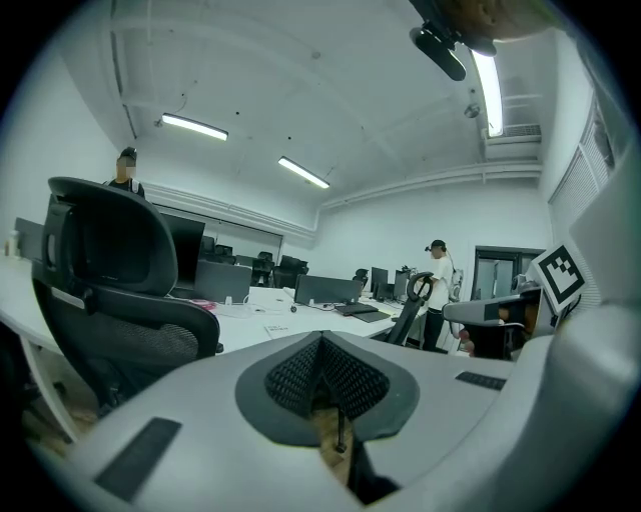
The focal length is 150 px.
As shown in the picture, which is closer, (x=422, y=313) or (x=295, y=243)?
(x=422, y=313)

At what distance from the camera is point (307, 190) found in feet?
13.790

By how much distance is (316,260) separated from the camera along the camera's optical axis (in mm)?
4438

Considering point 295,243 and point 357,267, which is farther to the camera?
point 295,243

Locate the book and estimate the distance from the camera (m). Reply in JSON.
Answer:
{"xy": [281, 329], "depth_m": 0.680}

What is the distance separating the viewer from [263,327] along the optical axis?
67.8 centimetres

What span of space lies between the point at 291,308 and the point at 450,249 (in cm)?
256.2

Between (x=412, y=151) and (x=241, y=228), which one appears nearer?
(x=412, y=151)

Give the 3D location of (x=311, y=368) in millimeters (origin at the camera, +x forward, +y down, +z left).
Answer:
(85, 72, 5)

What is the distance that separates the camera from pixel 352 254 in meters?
3.509

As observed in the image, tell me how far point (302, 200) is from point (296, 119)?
2.285 m

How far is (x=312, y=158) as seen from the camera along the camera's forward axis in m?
2.989

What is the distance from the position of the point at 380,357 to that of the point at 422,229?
3038 mm

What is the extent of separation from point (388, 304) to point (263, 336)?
1582mm

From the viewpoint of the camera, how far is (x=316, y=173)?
11.437 ft

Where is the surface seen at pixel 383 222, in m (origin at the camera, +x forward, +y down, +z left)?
(3.057, -0.754, -1.359)

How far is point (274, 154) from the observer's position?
293.1cm

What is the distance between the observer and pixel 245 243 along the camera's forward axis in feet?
12.629
